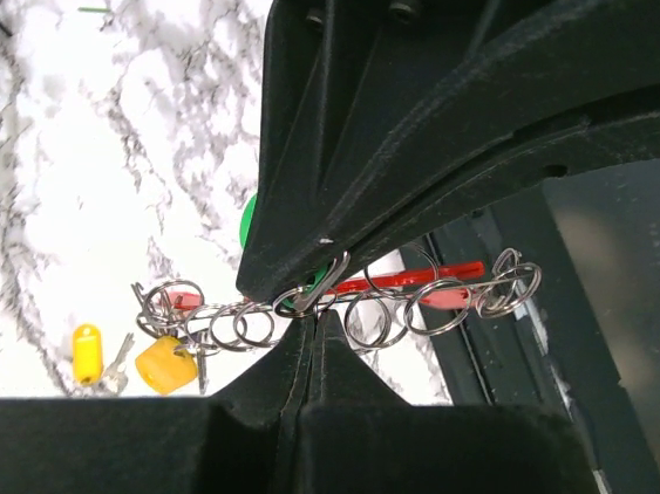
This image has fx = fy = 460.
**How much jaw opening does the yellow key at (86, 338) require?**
The yellow key at (86, 338): about 23 mm.

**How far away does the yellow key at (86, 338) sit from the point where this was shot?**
The yellow key at (86, 338) sits about 374 mm away.

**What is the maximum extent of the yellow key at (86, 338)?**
Estimated 48 mm.

